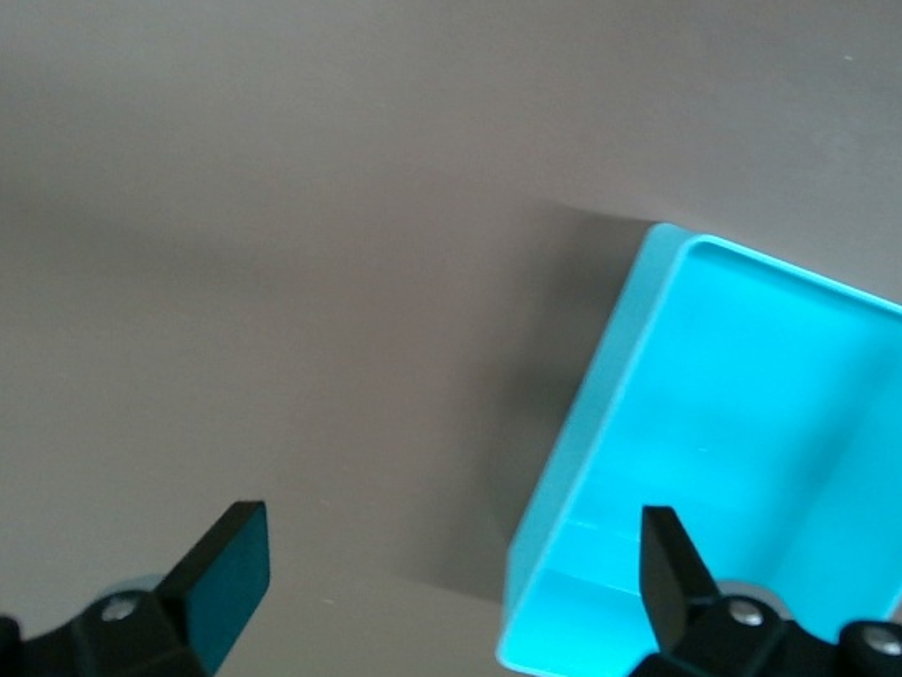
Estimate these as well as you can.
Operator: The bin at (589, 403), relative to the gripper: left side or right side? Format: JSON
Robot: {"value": "right"}
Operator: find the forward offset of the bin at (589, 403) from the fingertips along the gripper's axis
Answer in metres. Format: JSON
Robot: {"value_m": 0.270}
